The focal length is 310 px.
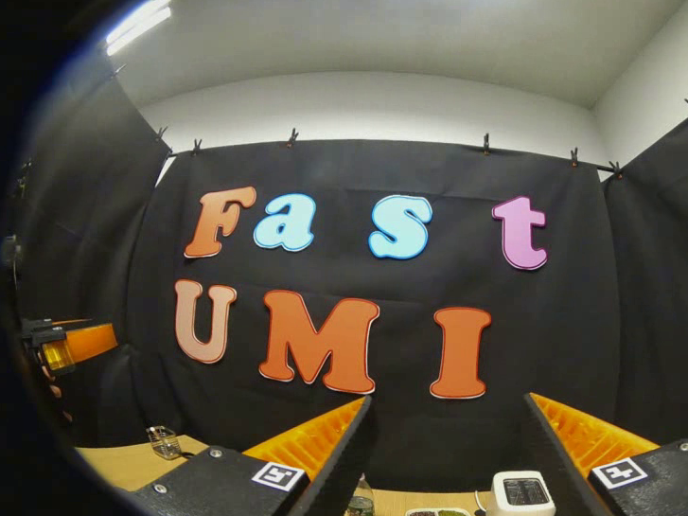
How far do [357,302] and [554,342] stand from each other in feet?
1.589

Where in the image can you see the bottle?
(361, 506)

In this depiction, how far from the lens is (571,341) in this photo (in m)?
0.575

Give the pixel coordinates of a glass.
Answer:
(164, 441)

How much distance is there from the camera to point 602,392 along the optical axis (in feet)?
1.677

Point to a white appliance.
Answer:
(520,507)

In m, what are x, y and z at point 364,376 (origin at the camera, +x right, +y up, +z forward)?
(0.035, -0.297, 0.655)

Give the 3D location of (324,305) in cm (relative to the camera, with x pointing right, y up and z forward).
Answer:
(-4.9, -12.1, 72.3)

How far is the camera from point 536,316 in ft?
2.011

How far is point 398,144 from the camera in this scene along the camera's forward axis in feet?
2.765

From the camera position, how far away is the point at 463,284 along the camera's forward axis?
0.671 meters

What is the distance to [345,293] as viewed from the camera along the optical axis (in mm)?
718

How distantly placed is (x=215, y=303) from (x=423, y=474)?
0.720 metres

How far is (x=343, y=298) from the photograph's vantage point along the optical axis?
0.716m

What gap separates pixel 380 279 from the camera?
70.9 cm

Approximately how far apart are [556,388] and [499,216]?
51.4 cm
